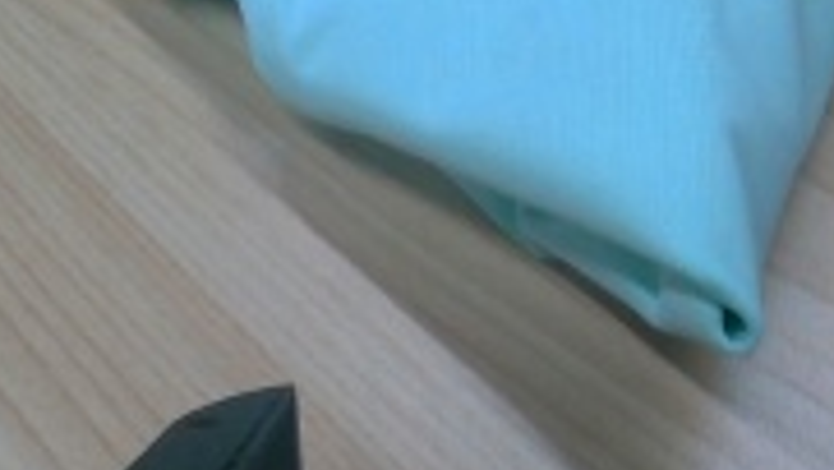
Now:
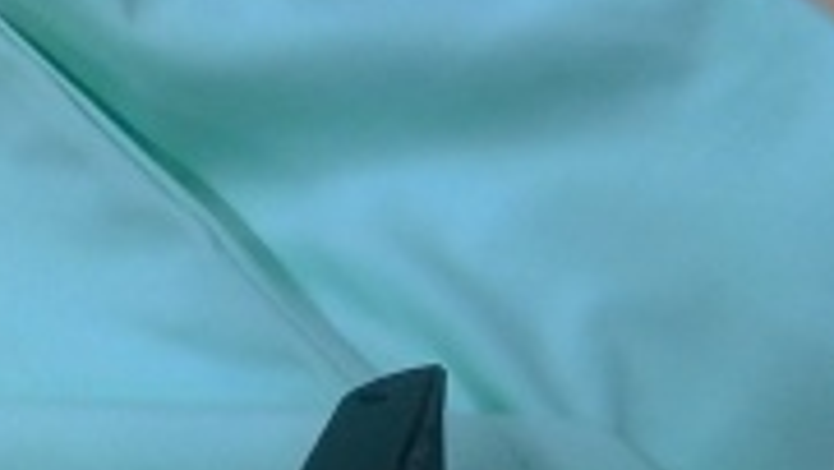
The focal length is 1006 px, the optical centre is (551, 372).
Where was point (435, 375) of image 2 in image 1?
on the gripper
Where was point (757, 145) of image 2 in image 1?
out of view
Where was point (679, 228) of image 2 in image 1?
out of view
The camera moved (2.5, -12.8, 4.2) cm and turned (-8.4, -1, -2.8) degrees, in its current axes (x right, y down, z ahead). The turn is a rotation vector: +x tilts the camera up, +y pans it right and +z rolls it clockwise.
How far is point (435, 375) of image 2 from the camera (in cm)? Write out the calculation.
Same point in image 1: it moves with the camera, so can't triangulate
Estimated depth ≈ 9.9 cm
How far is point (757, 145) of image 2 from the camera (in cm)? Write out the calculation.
Same point in image 1: out of view, so can't triangulate
Estimated depth ≈ 14.7 cm
